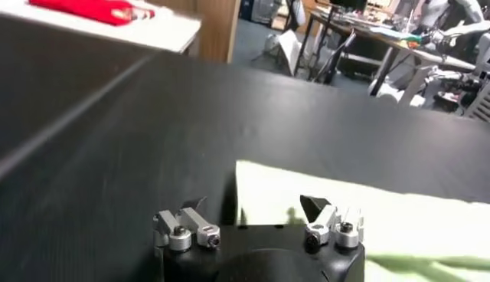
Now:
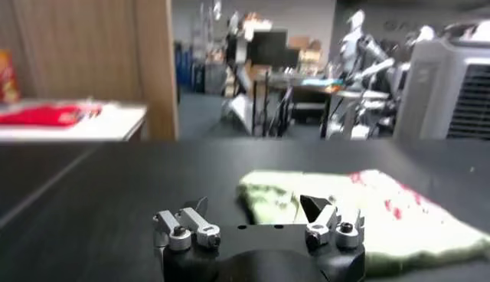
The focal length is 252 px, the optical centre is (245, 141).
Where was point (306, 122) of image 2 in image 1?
[354, 75]
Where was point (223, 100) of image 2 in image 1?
[270, 32]
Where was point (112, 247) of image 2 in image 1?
[181, 187]
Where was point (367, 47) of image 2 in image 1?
[464, 0]
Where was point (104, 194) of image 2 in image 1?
[166, 115]
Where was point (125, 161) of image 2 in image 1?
[186, 79]
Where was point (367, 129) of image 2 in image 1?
[423, 100]
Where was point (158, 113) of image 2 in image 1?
[211, 30]
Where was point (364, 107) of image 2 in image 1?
[435, 75]
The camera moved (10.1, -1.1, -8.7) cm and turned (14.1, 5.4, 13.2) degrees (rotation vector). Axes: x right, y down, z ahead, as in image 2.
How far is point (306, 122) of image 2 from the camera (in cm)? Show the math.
In image 1: (354, 75)
Lens distortion: small
Corrected for the turn = (354, 75) rotated by (-14.1, -5.4, -13.2) degrees = (313, 120)
Shift in x = 313 - 306 = 7 px, too small to triangulate
Depth ~ 421.0 cm
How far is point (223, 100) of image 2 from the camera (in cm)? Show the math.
In image 1: (270, 32)
Lens distortion: small
Corrected for the turn = (270, 32) rotated by (-14.1, -5.4, -13.2) degrees = (228, 99)
Shift in x = 228 - 223 = 5 px, too small to triangulate
Depth ~ 571.7 cm
